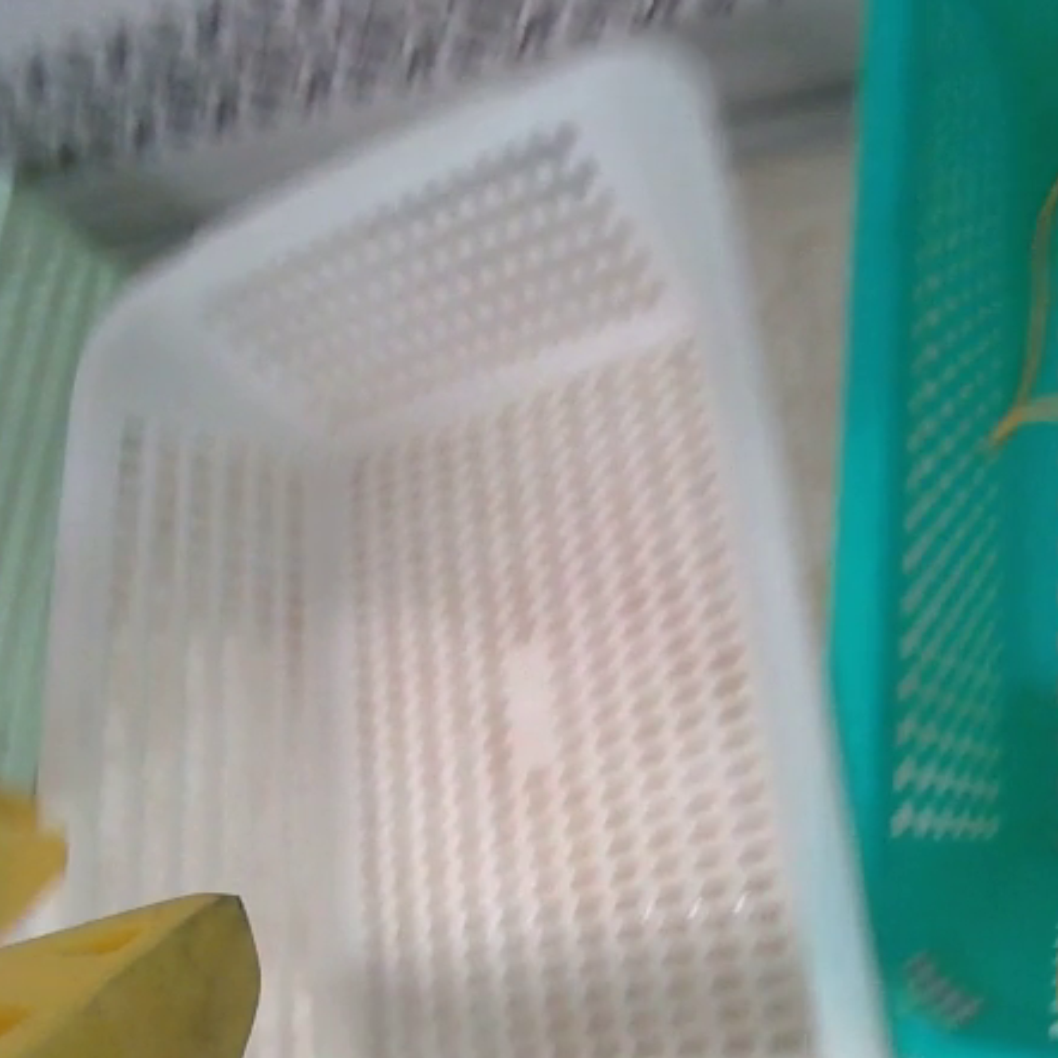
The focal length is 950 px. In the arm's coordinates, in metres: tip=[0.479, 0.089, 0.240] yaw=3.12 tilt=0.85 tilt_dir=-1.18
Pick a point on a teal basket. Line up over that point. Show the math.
Teal basket: pixel (941, 719)
Spot straight below the gripper: (894, 908)
Error right in the picture ≈ 0.009 m
Error up in the picture ≈ 0.045 m
Picture right, in the arm's axes = (cos(yaw), sin(yaw)) = (cos(3.12), sin(3.12)) = (-1.000, 0.022)
Picture up, in the arm's axes = (-sin(yaw), cos(yaw)) = (-0.022, -1.000)
Move = error right × picture right + error up × picture up = 0.009 × (-1.000, 0.022) + 0.045 × (-0.022, -1.000) = (-0.010, -0.045) m
Target = tip + move = (0.479, 0.089) + (-0.010, -0.045) = (0.469, 0.044) m
Distance to move = √((-0.010)² + (-0.045)²) = 0.046 m
Lined up to begin with (within 0.02 m)? 0.046 ≥ 0.02, so no
